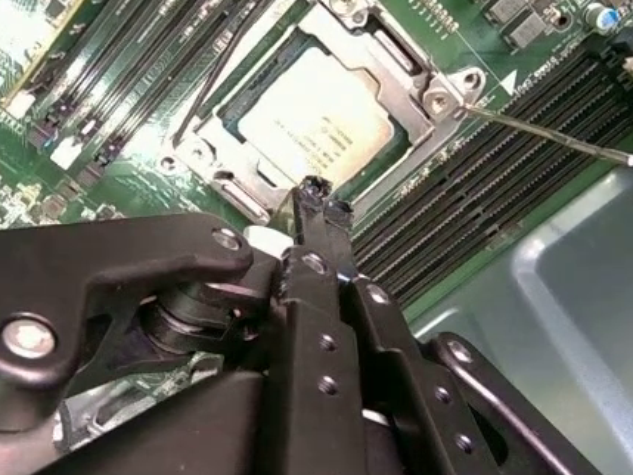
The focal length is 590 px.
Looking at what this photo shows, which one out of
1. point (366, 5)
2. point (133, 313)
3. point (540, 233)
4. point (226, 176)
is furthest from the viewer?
point (540, 233)

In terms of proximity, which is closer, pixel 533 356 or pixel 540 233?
pixel 533 356

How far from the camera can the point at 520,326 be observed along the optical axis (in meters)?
0.207

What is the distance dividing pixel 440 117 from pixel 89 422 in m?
0.223

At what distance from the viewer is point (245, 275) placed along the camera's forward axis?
11.5 cm

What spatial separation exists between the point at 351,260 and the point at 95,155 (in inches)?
4.22

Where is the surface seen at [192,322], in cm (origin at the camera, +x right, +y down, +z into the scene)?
(-2.4, 1.6, 11.0)

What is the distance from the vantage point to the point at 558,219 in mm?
229

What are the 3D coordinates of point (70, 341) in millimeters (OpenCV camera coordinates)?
(-31, 13, 71)

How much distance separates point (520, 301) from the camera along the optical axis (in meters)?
0.216

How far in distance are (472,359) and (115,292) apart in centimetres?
7.1

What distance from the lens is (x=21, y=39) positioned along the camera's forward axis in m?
0.187

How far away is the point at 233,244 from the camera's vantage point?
11.4cm

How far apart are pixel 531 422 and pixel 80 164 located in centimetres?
15.8

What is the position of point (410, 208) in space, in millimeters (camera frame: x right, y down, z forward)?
(35, -11, 221)

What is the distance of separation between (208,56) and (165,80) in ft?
0.054

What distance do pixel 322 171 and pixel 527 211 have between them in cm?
8.0

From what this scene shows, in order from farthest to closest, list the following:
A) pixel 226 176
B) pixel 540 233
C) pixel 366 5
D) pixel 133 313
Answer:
pixel 540 233, pixel 226 176, pixel 366 5, pixel 133 313

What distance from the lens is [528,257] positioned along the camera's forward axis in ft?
0.755

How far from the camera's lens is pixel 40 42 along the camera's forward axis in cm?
18.8

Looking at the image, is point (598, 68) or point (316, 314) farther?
point (598, 68)

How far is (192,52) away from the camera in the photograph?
0.191m

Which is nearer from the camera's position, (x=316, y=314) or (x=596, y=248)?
(x=316, y=314)
